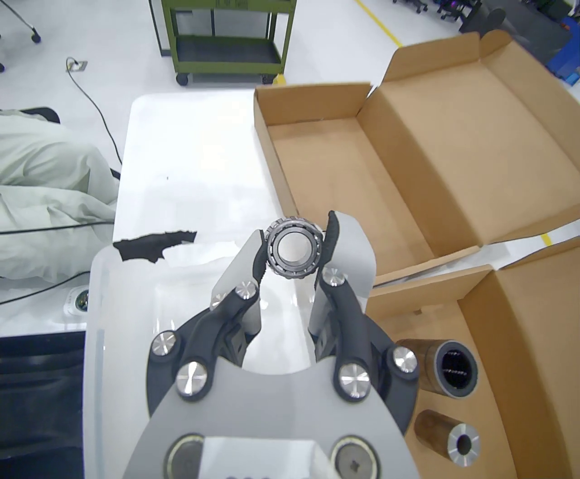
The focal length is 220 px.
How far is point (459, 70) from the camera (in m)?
0.343
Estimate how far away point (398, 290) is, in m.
0.215
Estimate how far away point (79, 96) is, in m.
1.122
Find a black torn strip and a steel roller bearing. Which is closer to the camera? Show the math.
Black torn strip: pixel (154, 245), depth ≈ 18.3 cm
Steel roller bearing: pixel (293, 252), depth ≈ 12.6 cm
Comparison: 12.6 < 18.3
Answer: steel roller bearing
